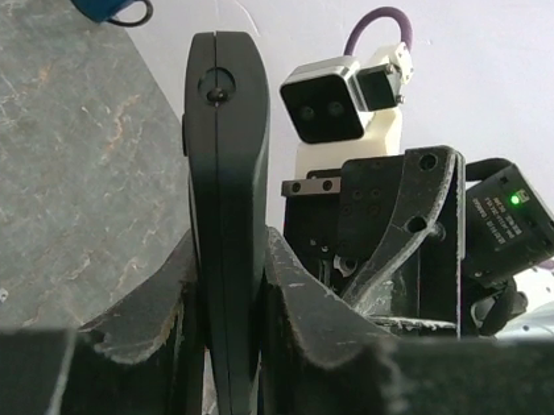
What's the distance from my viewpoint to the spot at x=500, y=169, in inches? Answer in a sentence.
The spot at x=500, y=169 lies at roughly 12.2 in from the camera.
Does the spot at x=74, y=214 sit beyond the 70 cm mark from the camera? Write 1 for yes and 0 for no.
0
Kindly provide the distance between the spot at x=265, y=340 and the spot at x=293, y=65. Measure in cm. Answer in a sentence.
The 3D distance between the spot at x=265, y=340 and the spot at x=293, y=65 comes to 70.1 cm.
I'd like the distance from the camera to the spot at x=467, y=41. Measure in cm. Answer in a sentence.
The spot at x=467, y=41 lies at roughly 71.8 cm from the camera.
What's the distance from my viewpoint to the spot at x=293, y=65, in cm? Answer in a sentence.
The range from the camera to the spot at x=293, y=65 is 76.5 cm.
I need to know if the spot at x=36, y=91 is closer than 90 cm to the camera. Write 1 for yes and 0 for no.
1
